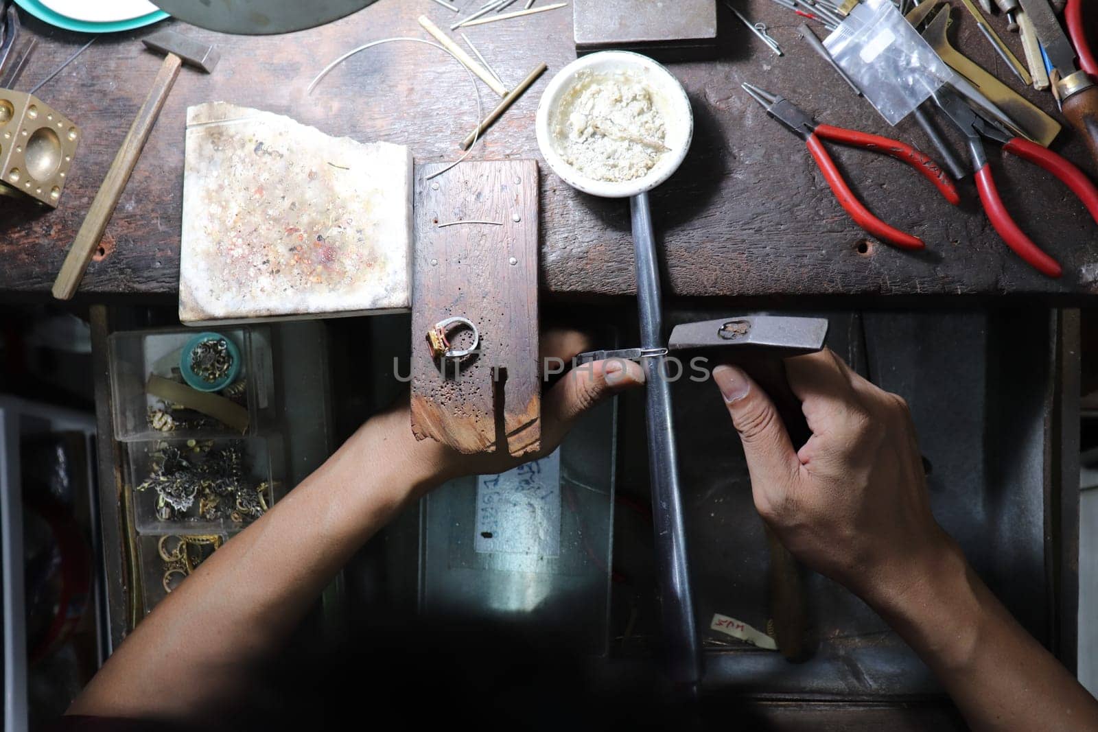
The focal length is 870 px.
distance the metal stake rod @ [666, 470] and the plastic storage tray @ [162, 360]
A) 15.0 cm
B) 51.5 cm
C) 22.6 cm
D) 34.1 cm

D) 34.1 cm

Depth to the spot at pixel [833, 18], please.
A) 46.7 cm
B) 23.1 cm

A) 46.7 cm

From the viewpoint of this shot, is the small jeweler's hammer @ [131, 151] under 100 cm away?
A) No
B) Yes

B) Yes

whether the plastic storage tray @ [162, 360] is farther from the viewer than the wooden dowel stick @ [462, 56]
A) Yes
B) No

A) Yes

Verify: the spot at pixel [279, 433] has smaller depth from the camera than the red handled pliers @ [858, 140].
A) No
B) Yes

A) No

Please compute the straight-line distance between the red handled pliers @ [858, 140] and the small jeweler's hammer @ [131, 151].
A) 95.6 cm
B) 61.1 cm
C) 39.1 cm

C) 39.1 cm

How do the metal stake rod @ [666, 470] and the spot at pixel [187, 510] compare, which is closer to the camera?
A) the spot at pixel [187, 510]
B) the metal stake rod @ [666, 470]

B) the metal stake rod @ [666, 470]

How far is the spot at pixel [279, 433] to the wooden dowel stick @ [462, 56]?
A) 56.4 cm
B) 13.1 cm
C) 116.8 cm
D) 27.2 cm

D) 27.2 cm

